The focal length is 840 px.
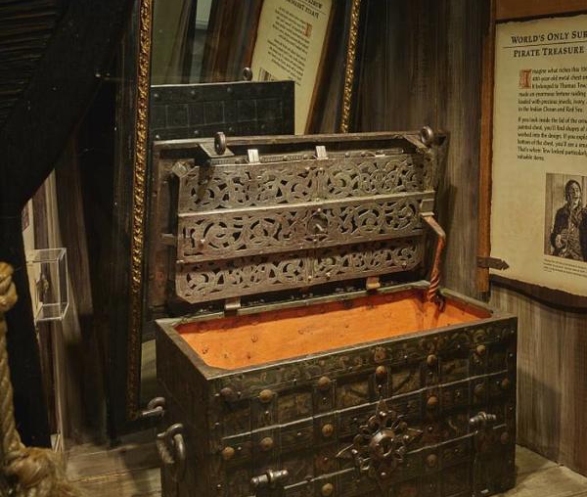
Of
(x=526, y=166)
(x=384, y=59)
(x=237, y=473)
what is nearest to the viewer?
(x=237, y=473)

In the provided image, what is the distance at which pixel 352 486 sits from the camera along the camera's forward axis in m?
2.04

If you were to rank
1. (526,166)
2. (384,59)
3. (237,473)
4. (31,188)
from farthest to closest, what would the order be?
1. (384,59)
2. (526,166)
3. (237,473)
4. (31,188)

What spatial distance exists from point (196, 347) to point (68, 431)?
63 centimetres

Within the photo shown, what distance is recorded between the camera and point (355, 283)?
2509 millimetres

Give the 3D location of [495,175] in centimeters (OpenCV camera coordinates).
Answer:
(59, -21, 243)

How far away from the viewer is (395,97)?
2.74 metres

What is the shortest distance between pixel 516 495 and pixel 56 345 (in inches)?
53.7

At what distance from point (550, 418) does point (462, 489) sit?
390 mm

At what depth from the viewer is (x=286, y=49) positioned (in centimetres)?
257

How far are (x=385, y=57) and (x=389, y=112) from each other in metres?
0.19

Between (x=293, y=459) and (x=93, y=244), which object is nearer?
(x=293, y=459)

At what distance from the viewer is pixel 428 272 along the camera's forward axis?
8.64 feet

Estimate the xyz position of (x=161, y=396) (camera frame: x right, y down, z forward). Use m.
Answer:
(-0.35, 0.39, 2.27)

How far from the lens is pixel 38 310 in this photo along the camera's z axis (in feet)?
7.13

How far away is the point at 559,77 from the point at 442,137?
396 mm

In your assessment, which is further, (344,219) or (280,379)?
(344,219)

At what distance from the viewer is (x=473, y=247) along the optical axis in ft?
8.38

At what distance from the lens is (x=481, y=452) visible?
2210mm

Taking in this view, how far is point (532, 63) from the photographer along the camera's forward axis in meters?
2.26

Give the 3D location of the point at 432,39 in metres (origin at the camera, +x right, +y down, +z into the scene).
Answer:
(0.44, -0.66, 2.60)

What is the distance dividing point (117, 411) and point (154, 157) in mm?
891

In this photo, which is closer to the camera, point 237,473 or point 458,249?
point 237,473
